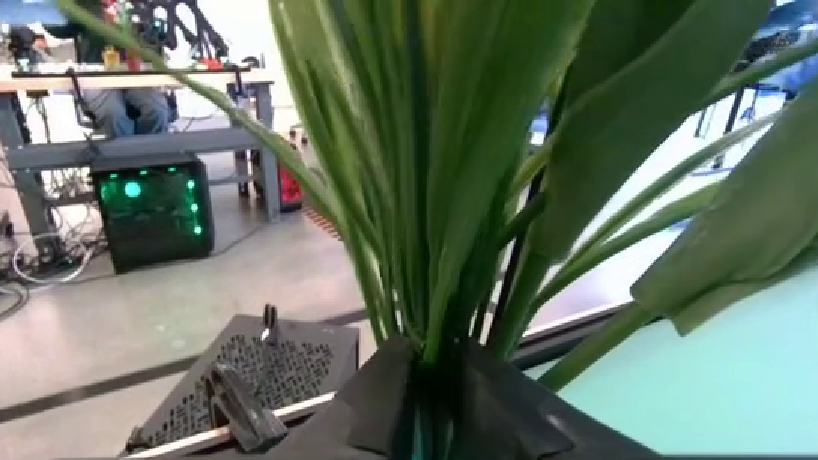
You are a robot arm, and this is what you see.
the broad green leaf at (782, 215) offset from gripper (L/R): Right: 7.5 cm
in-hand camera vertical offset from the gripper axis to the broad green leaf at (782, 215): Up: 3.2 cm
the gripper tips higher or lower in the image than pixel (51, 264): Lower
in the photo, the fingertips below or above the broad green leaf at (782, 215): Below
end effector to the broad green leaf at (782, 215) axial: 0.6 cm
